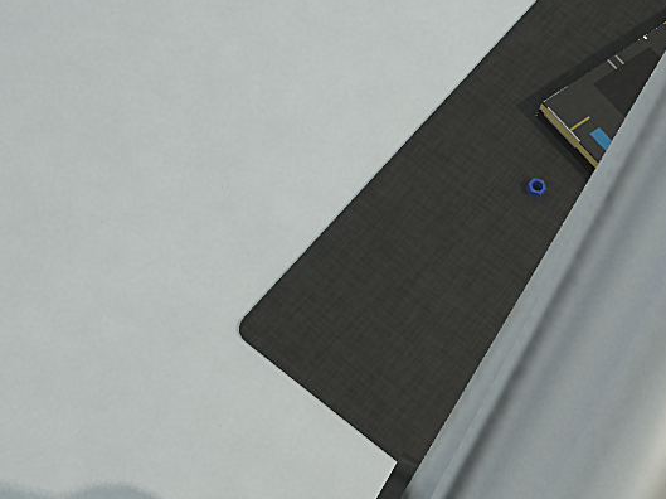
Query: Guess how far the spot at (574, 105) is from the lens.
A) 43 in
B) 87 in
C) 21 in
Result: A
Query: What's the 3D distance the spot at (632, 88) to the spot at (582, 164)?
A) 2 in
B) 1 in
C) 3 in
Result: C
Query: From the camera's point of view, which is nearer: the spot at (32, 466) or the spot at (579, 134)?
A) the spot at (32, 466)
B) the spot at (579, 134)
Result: A
